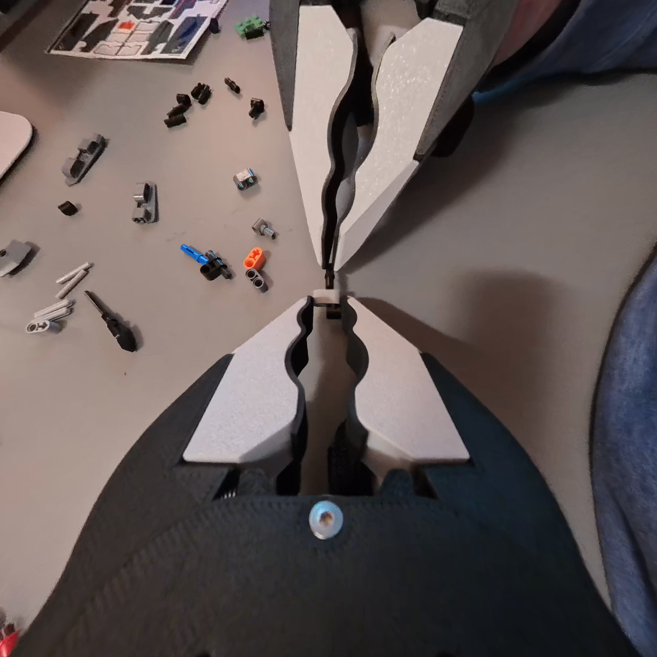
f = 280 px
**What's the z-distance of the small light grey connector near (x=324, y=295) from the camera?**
~147 millimeters

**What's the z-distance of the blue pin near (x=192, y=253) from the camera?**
~181 millimeters

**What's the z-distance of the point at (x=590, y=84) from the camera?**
~196 millimeters

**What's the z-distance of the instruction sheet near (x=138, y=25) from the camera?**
~266 millimeters

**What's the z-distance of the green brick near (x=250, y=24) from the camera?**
~246 millimeters

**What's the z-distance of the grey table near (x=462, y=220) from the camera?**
~175 millimeters

